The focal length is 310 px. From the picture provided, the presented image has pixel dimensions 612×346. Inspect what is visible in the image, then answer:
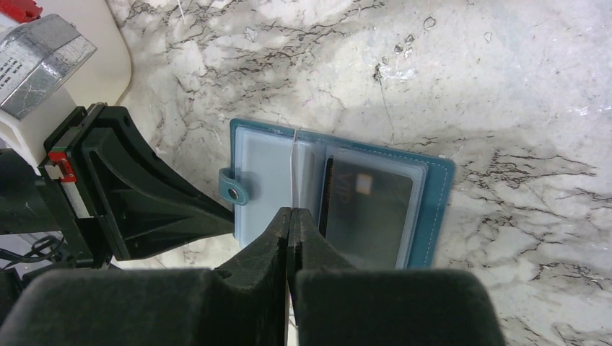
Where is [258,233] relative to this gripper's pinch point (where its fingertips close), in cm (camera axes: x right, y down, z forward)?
(-3.1, 2.6, 8.8)

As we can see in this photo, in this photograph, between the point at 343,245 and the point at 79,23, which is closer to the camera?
the point at 343,245

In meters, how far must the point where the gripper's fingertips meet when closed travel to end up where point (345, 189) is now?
0.053

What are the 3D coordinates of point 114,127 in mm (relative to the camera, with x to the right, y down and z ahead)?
(-126, -31, 201)

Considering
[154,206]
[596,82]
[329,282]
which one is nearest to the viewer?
[329,282]

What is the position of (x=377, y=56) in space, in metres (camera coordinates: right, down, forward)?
(0.039, -0.067, 0.175)

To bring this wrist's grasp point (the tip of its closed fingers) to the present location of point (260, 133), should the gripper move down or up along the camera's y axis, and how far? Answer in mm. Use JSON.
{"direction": "up", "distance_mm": 47}

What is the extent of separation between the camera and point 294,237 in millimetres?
104

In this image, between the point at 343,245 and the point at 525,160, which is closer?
the point at 525,160

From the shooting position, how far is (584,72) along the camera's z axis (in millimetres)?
130

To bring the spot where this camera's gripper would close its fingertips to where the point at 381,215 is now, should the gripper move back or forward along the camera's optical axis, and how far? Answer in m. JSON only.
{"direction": "forward", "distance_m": 0.034}

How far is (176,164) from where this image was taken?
298mm

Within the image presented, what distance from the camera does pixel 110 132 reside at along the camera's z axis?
0.184 meters

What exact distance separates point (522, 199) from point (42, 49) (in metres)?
0.234

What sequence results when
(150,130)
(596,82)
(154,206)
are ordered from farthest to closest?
(150,130) > (154,206) > (596,82)

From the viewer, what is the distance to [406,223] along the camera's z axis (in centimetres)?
17.7

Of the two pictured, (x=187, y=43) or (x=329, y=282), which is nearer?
(x=329, y=282)

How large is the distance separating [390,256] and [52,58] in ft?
0.655

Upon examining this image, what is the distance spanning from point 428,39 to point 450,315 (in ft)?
0.526

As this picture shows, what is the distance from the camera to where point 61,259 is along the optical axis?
47.4 cm

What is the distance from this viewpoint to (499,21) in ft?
0.465

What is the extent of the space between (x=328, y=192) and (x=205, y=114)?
5.21 inches

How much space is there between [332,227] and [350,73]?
9.6 cm

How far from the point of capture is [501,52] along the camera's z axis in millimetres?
144

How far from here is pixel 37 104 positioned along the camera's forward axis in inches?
5.92

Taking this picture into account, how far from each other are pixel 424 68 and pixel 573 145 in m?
0.075

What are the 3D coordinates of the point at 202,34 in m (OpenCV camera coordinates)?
(-0.083, -0.110, 0.244)
